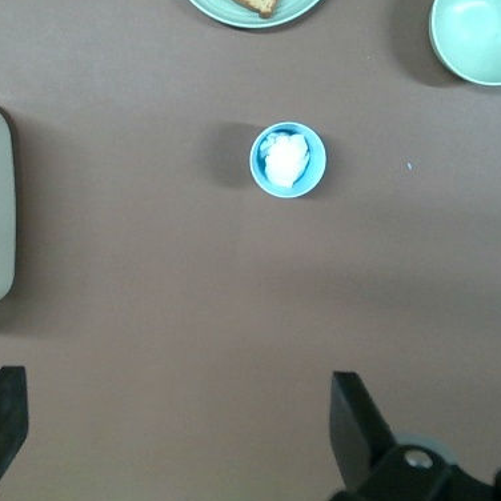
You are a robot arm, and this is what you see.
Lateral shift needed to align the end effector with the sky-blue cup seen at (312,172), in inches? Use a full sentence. The side-to-side move that centers the gripper on the sky-blue cup seen at (312,172) is 4.7 in right.
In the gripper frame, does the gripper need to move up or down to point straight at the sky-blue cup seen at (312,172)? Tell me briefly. Move the gripper up.
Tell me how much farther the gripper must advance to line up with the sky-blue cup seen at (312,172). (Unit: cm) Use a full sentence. The forward distance from the fingertips along the tool axis to the sky-blue cup seen at (312,172) is 40.9 cm.
